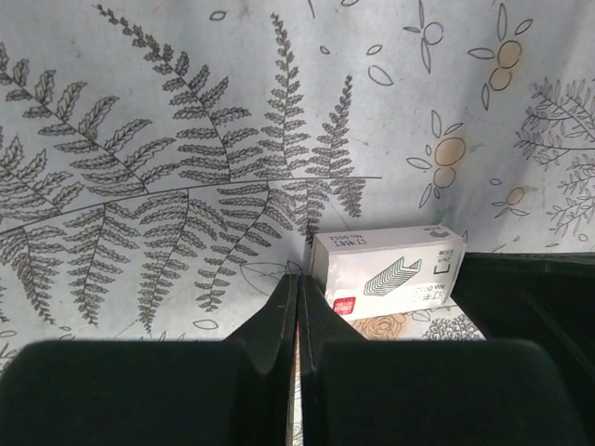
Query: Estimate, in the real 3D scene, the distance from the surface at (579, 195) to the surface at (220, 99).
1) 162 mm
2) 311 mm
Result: 1
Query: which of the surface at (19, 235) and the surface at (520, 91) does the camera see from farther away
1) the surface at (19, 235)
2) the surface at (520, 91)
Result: 2
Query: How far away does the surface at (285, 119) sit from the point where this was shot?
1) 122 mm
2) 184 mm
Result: 1
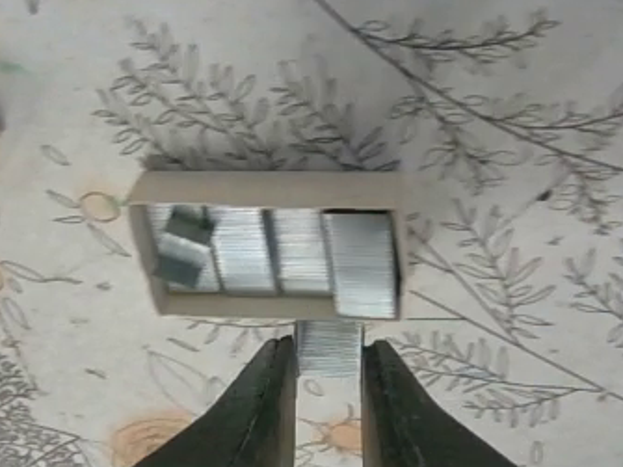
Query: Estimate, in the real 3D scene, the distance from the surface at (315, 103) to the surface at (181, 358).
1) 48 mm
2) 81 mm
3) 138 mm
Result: 2
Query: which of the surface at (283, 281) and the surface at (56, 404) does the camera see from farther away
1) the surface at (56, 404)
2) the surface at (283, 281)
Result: 1
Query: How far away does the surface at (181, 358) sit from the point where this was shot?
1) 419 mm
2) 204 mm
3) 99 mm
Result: 2
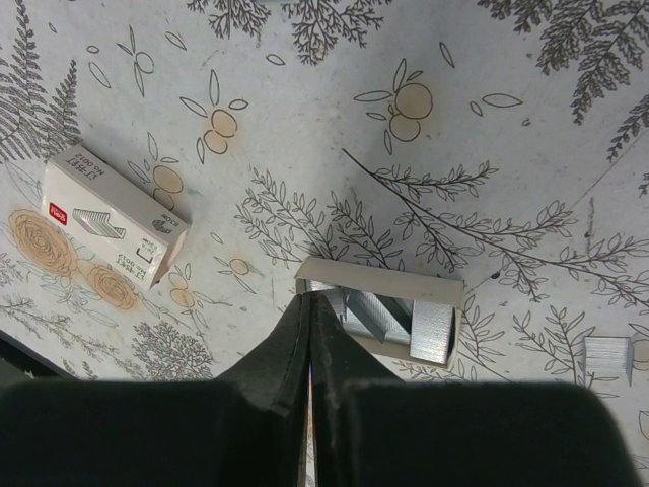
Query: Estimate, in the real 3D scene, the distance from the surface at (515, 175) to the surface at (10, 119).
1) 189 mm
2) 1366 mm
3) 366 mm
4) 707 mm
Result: 1
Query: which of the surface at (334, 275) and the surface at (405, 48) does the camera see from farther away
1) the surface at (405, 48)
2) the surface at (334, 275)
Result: 2
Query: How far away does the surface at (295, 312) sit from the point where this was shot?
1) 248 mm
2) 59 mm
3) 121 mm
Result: 3
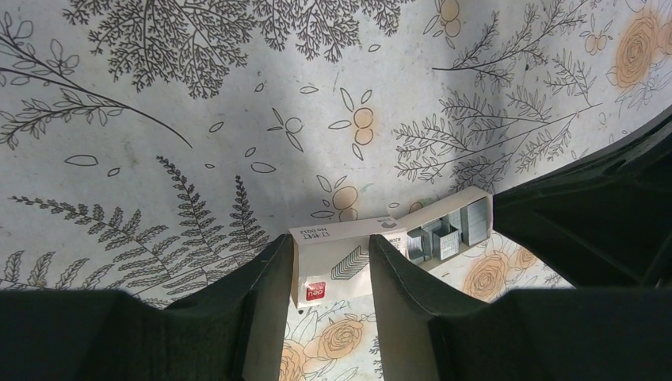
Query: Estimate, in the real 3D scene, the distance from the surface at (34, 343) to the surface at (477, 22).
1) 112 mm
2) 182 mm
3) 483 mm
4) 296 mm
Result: 2
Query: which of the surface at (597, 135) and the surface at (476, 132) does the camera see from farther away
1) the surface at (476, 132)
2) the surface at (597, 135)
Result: 2
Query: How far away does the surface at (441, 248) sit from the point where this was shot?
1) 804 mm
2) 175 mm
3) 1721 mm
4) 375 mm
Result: 2
